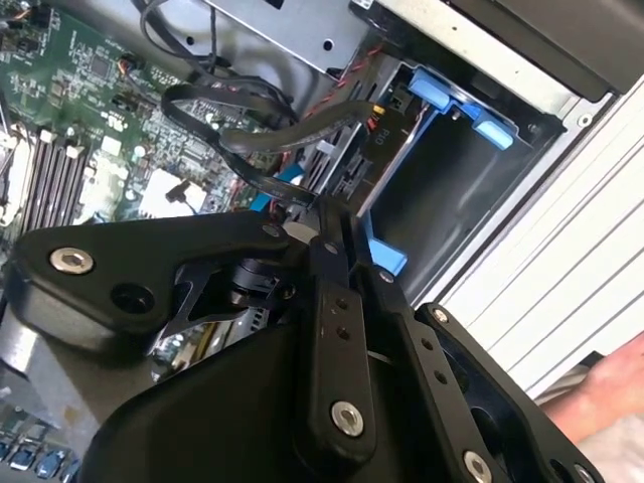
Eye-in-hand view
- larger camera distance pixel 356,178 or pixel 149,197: pixel 149,197
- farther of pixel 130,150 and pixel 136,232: pixel 130,150
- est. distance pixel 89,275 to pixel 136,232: 1.7cm
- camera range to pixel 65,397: 6.4cm
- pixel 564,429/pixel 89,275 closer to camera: pixel 89,275
